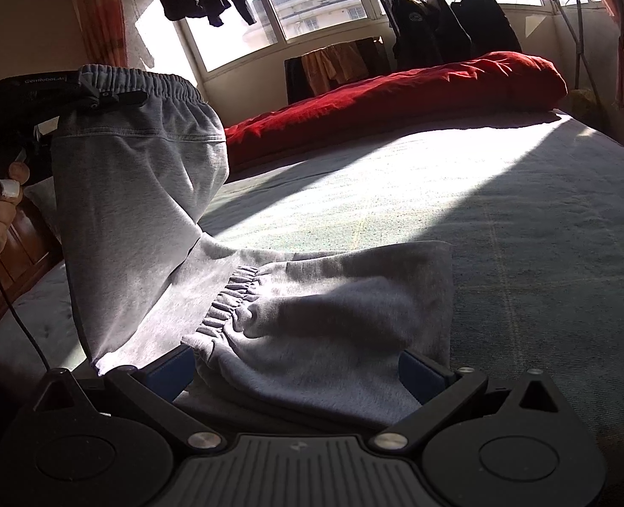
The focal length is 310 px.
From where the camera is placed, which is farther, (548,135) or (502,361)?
(548,135)

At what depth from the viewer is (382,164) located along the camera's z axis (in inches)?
22.93

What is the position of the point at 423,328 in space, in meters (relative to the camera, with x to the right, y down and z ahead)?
(0.083, 0.055, 0.222)

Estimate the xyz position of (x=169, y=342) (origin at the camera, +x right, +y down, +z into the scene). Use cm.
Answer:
(-15.3, 9.4, 30.7)

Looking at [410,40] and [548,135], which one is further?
[410,40]

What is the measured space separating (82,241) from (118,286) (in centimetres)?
6.3

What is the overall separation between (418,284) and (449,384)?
0.175m

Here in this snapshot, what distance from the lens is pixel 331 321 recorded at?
0.826 feet

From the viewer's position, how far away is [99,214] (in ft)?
0.733

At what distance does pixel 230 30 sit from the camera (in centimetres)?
216.1

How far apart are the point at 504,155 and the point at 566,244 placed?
0.946 ft

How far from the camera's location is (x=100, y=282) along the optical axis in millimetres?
244

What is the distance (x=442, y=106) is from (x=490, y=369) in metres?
0.775

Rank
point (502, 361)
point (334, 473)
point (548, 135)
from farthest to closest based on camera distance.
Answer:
point (548, 135) → point (502, 361) → point (334, 473)

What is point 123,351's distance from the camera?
305 millimetres

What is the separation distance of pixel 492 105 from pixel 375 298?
0.779m

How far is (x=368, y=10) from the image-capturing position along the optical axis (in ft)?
6.260

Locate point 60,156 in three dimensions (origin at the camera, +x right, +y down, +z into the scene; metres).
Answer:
(-0.198, -0.083, 0.185)

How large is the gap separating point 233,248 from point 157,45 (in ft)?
8.136

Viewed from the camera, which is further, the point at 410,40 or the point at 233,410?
the point at 410,40

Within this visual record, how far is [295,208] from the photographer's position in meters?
0.521

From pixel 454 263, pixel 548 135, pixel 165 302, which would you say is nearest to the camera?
pixel 454 263

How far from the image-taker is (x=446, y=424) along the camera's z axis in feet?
0.208
